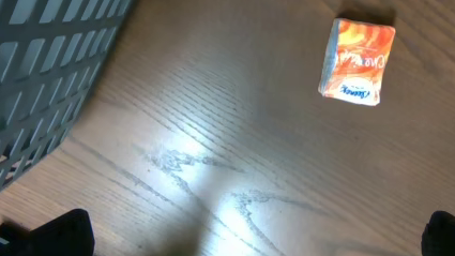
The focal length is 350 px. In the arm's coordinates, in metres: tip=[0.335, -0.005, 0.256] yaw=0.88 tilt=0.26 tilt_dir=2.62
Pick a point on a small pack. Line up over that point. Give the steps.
Small pack: pixel (358, 61)
Where the gripper would land: (266, 88)
Gap right in the image ≈ 0.084 m
Gap up in the image ≈ 0.030 m
Image right, in the arm's axes = (cos(yaw), sin(yaw)) = (cos(0.88), sin(0.88)) = (0.637, 0.771)
Image up, in the arm's axes = (-sin(yaw), cos(yaw)) = (-0.771, 0.637)
Move = gap right · image right + gap up · image up = 0.084 · (0.637, 0.771) + 0.030 · (-0.771, 0.637) = (0.030, 0.084) m
Goal = tip + move = (0.335, -0.005) + (0.030, 0.084) = (0.365, 0.079) m
Length of the move = √(0.030² + 0.084²) = 0.089 m
Lined up before moving (within 0.02 m)? 0.089 ≥ 0.02, so no
